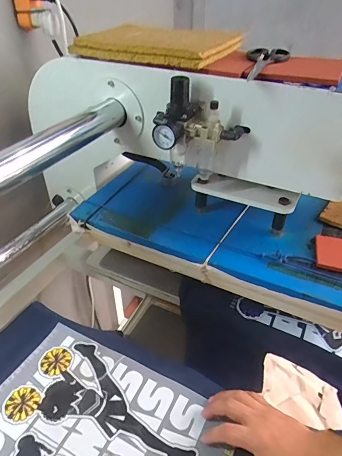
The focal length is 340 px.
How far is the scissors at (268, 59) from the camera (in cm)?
52.8
